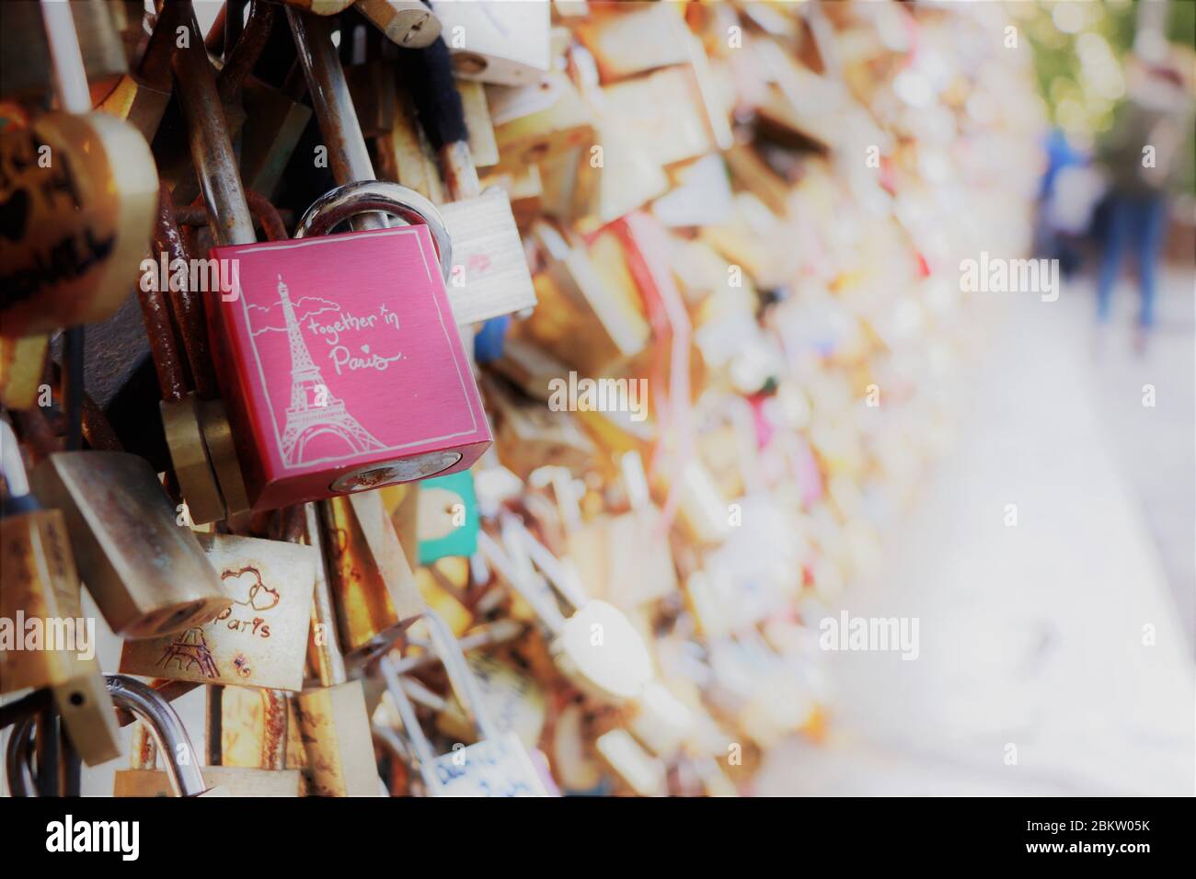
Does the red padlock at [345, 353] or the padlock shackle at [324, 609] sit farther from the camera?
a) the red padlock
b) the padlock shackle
b)
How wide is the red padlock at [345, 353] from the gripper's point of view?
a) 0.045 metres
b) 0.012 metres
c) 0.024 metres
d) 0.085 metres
a)
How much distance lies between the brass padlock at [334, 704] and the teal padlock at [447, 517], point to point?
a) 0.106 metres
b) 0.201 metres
a)
